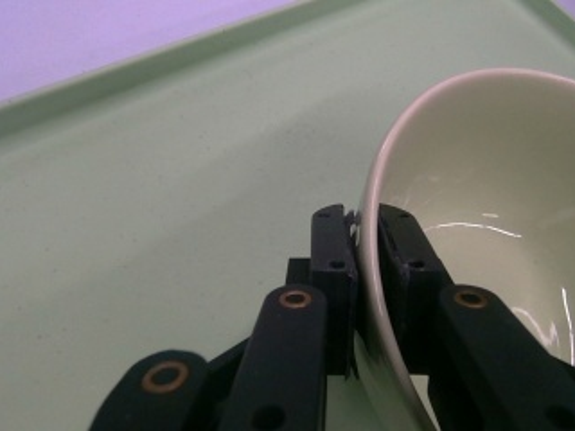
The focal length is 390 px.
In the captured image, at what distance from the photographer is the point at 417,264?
0.072 metres

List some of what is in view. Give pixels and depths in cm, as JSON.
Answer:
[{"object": "bowl", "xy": [532, 223], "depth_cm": 13.8}, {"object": "tray", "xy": [119, 207], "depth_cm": 13.0}]

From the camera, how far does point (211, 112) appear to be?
154mm

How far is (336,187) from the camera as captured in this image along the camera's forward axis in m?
0.150

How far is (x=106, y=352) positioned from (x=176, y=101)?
92 millimetres

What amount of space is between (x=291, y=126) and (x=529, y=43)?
0.173 meters

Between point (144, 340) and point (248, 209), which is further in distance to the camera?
point (248, 209)

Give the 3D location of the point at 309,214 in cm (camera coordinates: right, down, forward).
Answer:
(0.8, 0.0, 14.3)

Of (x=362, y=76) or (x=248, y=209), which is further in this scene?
(x=362, y=76)

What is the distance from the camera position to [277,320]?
0.065 metres

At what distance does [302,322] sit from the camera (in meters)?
0.064

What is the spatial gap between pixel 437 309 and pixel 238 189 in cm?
9.1

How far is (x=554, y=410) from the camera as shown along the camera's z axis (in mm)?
44

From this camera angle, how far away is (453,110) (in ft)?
0.329

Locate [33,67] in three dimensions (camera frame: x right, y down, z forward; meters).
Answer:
(-0.092, -0.054, 0.149)

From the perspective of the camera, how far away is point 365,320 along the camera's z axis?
7.7cm

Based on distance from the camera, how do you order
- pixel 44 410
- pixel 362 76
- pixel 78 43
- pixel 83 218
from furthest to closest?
1. pixel 362 76
2. pixel 78 43
3. pixel 83 218
4. pixel 44 410
